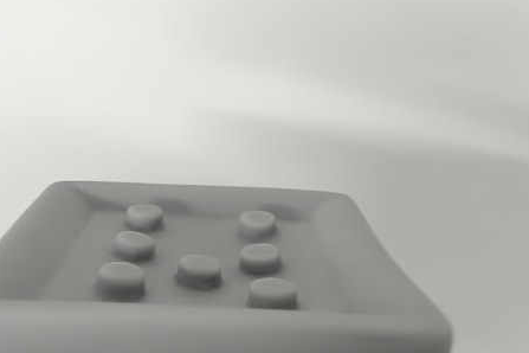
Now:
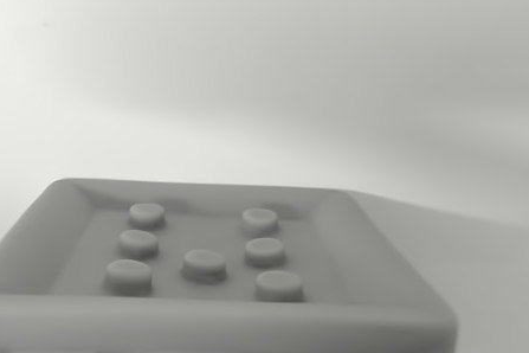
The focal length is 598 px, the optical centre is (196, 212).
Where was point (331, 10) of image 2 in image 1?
[278, 46]
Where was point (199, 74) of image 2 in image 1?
[215, 76]
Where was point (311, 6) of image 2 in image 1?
[268, 44]
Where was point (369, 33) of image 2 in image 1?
[296, 57]
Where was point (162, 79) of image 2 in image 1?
[197, 79]
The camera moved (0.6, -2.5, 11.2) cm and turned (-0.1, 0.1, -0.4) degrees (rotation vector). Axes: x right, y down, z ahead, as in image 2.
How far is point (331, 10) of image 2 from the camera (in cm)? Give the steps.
In image 1: (278, 46)
Lens distortion: small
Corrected for the turn = (278, 46) rotated by (0.1, -0.1, 0.4) degrees = (278, 45)
Shift in x = 278 − 331 = -53 px
Pixels from centre = 278 − 196 = 82 px
Depth = (focal length × move right − pixels from centre × move ahead) ÷ shift = (598 × 0.6 − 82 × 11.2) ÷ (-53) = (358.8 − 918.4) ÷ (-53) = -559.6 ÷ (-53) = 10.6 cm
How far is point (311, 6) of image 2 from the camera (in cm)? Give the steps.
In image 1: (268, 44)
Lens distortion: small
Corrected for the turn = (268, 44) rotated by (0.1, -0.1, 0.4) degrees = (268, 43)
Shift in x = 268 − 311 = -43 px
Pixels from centre = 268 − 196 = 72 px
Depth = (focal length × move right − pixels from centre × move ahead) ÷ shift = (598 × 0.6 − 72 × 11.2) ÷ (-43) = (358.8 − 806.4) ÷ (-43) = -447.6 ÷ (-43) = 10.4 cm
